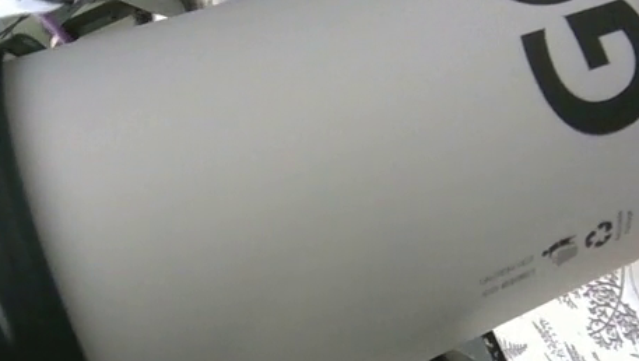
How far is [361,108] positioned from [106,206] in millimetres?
35

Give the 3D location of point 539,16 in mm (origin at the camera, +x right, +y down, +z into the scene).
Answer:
(31, -23, 94)

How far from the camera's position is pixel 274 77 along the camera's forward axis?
8.1 centimetres

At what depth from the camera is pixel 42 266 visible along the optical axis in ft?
0.217

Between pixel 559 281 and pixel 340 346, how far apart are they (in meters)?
0.040

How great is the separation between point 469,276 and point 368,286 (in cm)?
1.6

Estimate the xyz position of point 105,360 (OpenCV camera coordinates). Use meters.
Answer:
(-0.025, 0.021, 0.068)

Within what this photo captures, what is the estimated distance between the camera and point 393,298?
0.083m

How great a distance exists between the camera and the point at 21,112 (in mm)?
73

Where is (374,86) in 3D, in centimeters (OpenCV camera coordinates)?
(0.7, -1.2, 8.3)

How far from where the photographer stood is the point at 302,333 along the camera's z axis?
3.07 inches

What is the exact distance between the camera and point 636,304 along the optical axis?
0.145 metres

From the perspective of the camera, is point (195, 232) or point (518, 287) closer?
point (195, 232)

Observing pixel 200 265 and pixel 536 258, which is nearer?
pixel 200 265

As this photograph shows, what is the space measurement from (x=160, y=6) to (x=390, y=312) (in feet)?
0.359

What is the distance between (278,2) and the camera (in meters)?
0.094

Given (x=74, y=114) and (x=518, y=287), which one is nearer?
(x=74, y=114)

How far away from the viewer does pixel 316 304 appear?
78 millimetres

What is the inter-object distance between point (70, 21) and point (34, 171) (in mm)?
387

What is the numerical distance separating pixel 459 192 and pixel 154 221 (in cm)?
4.0

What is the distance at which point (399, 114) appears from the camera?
0.082 m
